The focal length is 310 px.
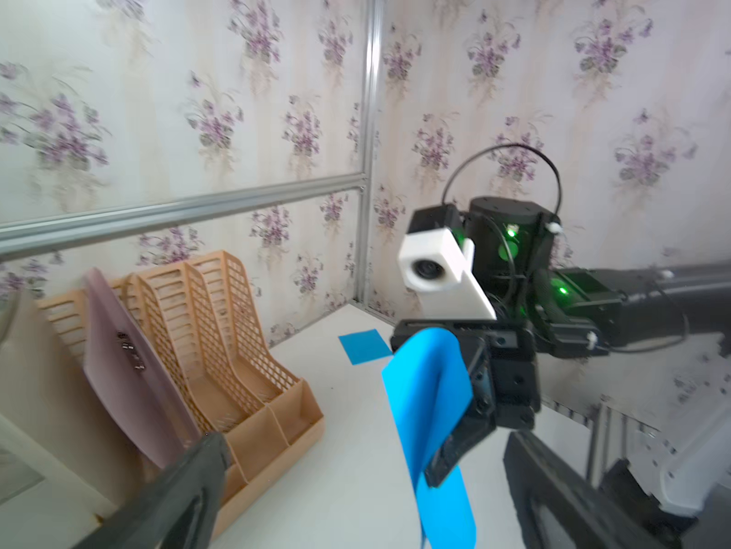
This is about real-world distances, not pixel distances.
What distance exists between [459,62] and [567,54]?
0.227 metres

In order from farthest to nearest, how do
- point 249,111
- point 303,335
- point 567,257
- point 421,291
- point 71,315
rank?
point 303,335, point 567,257, point 249,111, point 71,315, point 421,291

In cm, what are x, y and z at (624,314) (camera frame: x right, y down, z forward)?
(22.3, 3.3, 26.3)

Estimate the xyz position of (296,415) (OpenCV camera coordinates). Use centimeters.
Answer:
(-13.7, 26.0, 61.3)

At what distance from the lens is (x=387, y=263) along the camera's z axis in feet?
3.386

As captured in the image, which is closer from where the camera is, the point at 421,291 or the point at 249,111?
the point at 421,291

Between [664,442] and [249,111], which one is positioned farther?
[249,111]

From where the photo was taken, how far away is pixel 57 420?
1.182ft

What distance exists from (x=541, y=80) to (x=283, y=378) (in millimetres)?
800

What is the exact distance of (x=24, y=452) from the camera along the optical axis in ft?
1.000

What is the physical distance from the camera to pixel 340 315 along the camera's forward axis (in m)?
0.981

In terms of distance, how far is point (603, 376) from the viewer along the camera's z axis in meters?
0.714

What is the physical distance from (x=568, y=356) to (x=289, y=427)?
0.515 meters

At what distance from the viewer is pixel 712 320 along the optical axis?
0.871ft

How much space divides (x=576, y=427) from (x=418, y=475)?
0.719 m

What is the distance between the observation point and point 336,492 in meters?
0.524

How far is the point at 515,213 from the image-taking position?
251 mm
